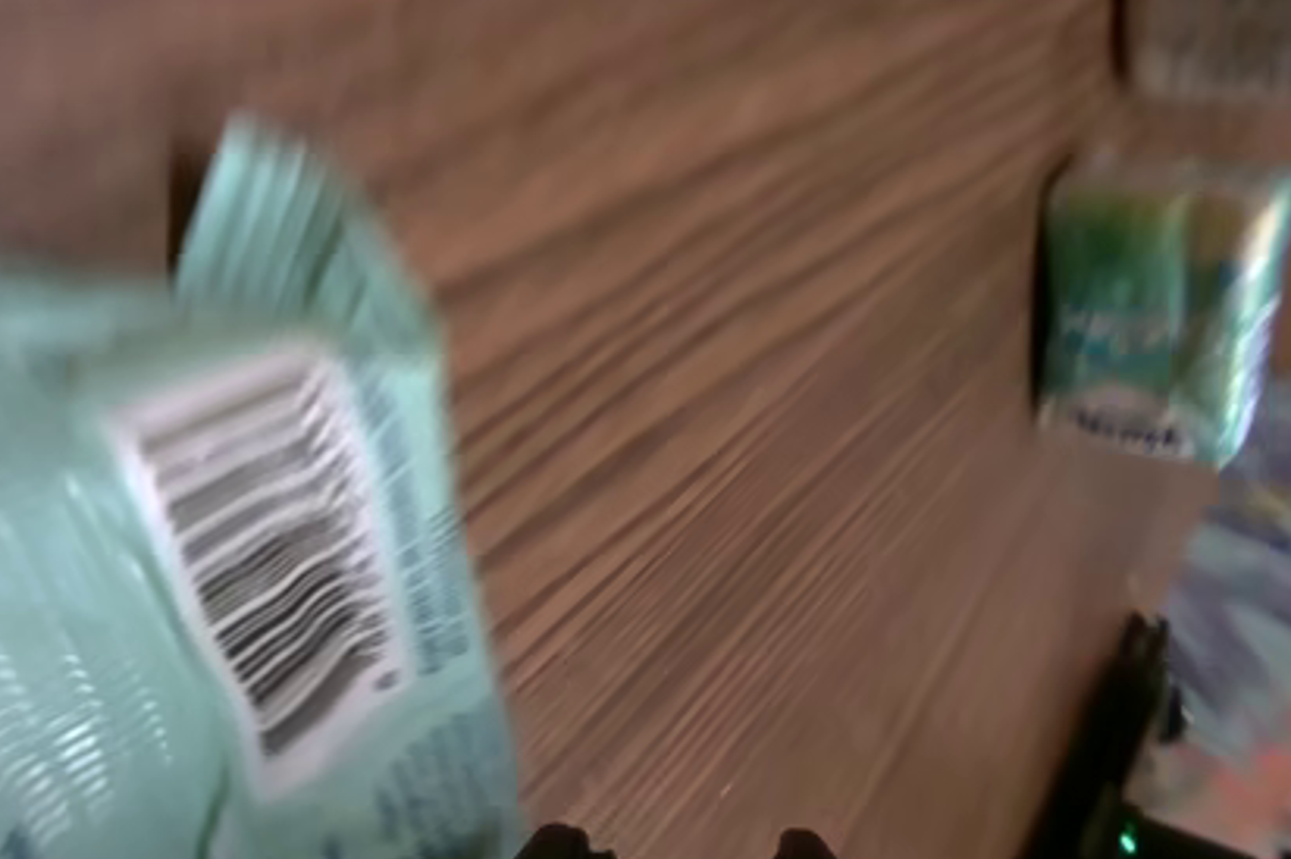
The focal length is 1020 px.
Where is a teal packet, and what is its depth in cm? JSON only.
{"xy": [1164, 233], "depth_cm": 23.5}
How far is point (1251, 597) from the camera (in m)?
0.988
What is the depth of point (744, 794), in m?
0.189
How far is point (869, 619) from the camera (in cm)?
22.0
